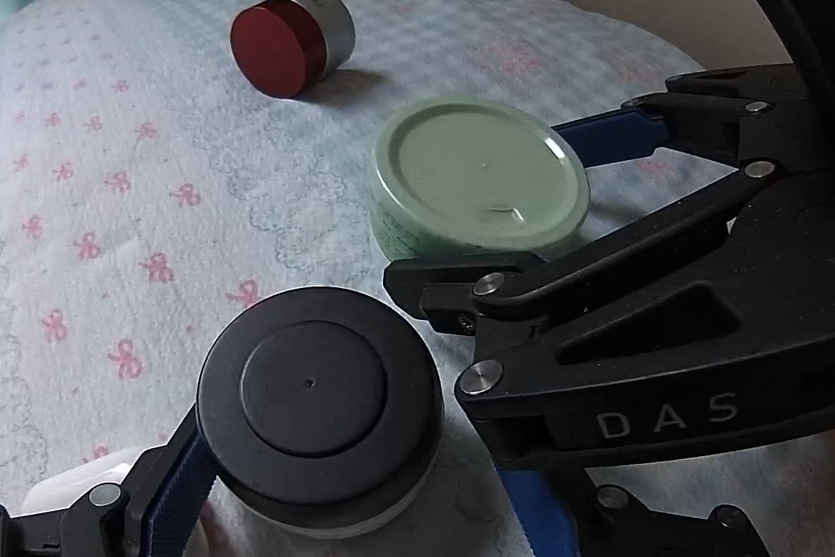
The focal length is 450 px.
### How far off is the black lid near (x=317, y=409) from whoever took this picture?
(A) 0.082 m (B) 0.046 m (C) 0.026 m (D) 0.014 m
A

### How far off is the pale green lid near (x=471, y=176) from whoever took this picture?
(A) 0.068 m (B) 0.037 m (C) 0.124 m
C

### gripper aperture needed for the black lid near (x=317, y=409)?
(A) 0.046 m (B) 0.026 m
A

